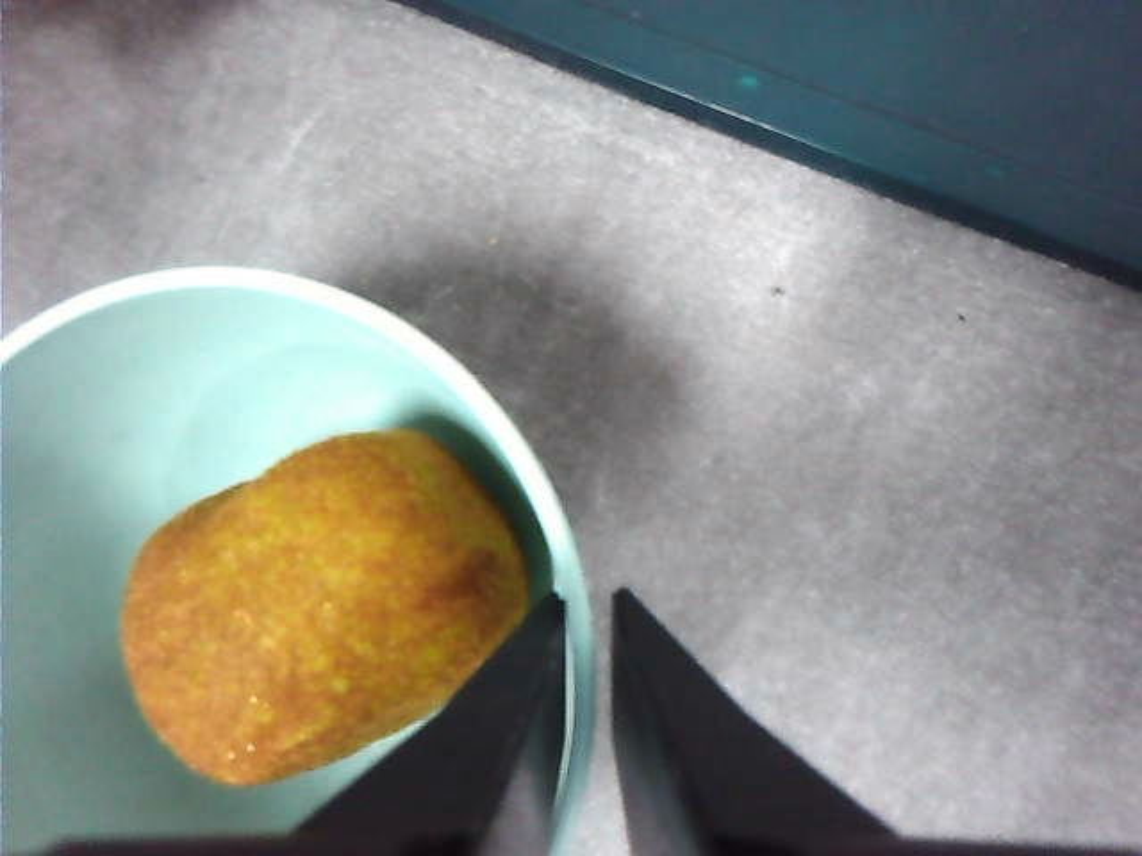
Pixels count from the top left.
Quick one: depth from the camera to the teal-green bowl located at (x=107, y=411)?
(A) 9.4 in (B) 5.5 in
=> B
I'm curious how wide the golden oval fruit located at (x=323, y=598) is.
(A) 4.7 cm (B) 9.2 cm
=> A
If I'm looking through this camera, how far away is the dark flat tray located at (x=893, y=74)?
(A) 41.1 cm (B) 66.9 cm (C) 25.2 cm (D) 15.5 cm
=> D
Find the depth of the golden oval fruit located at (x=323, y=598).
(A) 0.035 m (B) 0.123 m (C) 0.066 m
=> B
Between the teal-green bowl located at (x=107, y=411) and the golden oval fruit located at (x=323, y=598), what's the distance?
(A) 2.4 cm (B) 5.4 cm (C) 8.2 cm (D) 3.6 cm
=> B
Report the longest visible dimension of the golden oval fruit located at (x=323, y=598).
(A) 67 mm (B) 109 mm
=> A
